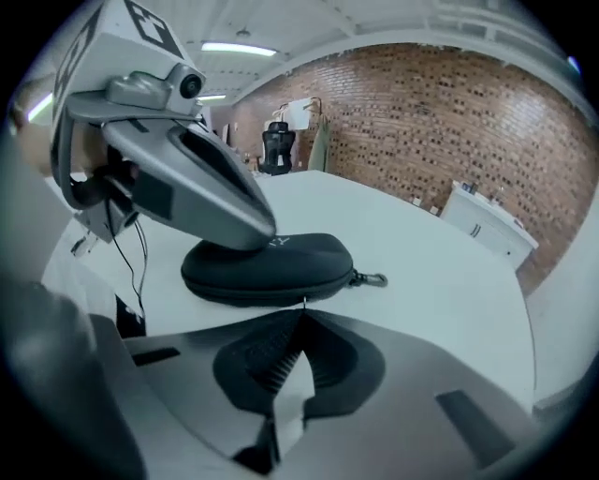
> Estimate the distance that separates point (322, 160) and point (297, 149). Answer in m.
Roughly 1.02 m.
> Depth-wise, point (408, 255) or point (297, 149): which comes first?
Point (408, 255).
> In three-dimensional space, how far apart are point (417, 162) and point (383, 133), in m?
Roughly 0.56 m.
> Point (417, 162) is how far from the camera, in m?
Roughly 1.25 m.
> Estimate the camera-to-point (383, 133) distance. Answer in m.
Roughly 1.38 m.
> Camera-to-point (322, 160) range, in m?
Roughly 1.87 m.
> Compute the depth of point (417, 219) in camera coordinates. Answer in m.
Roughly 0.30 m.
